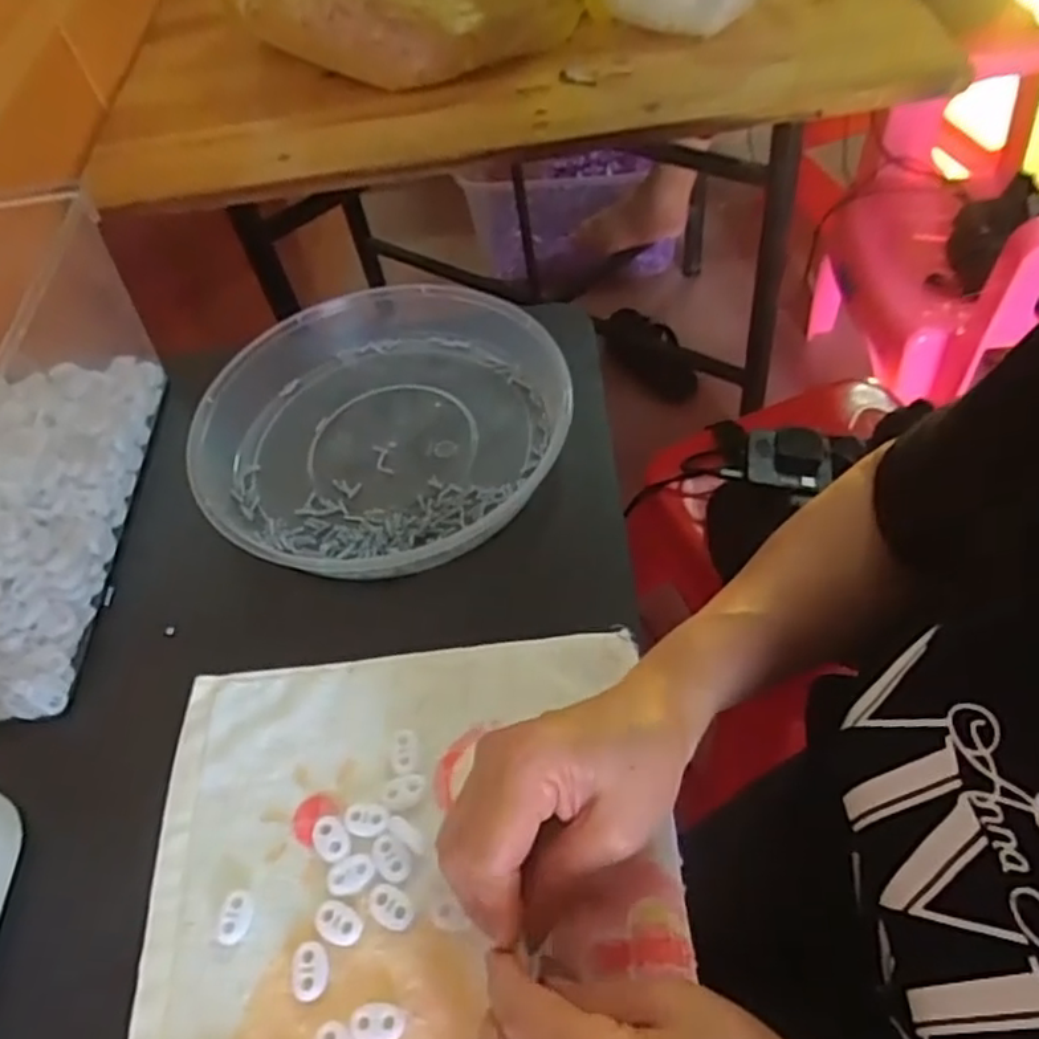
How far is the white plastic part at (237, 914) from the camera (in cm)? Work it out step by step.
Edges: (243, 889), (227, 947)
Actual span: about 2.7 cm
Apparent span = sqrt((243 - 227)^2 + (947 - 889)^2) = 60 px
Focal length: about 830 px
Distance from the camera = focal length * actual span / apparent span = 830 * 2.7 / 60 = 37.4 cm
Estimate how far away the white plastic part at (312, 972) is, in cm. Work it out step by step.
Edges: (310, 940), (310, 1003)
Actual span: about 2.6 cm
Apparent span = 1003 - 940 = 63 px
Distance from the camera = focal length * actual span / apparent span = 830 * 2.6 / 63 = 34.3 cm
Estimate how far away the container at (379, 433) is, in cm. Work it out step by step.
Edges: (188, 430), (567, 430)
Actual span: about 24.4 cm
Apparent span = 567 - 188 = 379 px
Distance from the camera = focal length * actual span / apparent span = 830 * 24.4 / 379 = 53.4 cm
